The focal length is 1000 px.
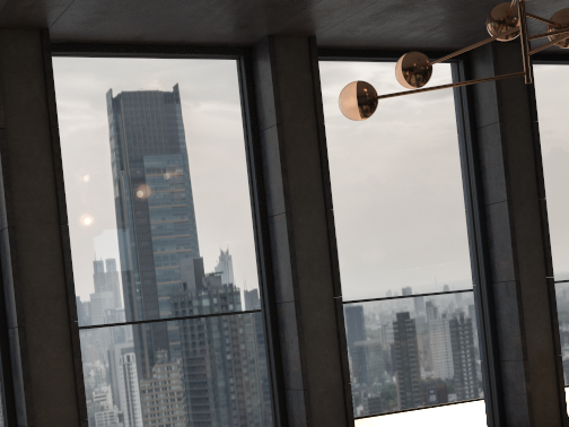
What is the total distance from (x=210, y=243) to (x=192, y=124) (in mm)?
817

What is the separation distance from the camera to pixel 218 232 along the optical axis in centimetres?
687

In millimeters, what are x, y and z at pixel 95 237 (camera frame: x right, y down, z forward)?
(-1227, 153, 6421)

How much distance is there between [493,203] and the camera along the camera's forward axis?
7890mm

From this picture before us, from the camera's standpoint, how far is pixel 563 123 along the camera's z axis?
8.56 meters

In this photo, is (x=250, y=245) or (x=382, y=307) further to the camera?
(x=382, y=307)

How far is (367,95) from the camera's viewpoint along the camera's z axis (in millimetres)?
4919

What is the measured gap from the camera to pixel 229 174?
6.98 metres

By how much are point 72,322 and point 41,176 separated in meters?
0.91

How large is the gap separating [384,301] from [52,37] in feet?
9.95

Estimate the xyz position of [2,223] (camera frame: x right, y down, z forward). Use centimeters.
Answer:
(-170, 5, 594)

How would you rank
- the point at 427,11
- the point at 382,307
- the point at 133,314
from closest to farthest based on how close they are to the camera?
the point at 133,314 < the point at 427,11 < the point at 382,307

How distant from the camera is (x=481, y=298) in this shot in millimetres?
7907

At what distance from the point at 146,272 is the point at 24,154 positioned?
3.78ft

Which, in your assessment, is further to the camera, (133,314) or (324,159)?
(324,159)

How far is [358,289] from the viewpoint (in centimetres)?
737

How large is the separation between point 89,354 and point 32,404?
2.08 ft

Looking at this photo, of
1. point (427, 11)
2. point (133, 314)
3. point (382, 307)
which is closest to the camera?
point (133, 314)

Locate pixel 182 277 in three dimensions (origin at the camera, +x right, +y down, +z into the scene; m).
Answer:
(-0.69, 0.43, 6.69)

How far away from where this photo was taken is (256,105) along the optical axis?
7095 mm

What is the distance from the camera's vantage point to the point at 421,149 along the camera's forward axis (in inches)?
308

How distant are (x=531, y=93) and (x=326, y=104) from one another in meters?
1.67
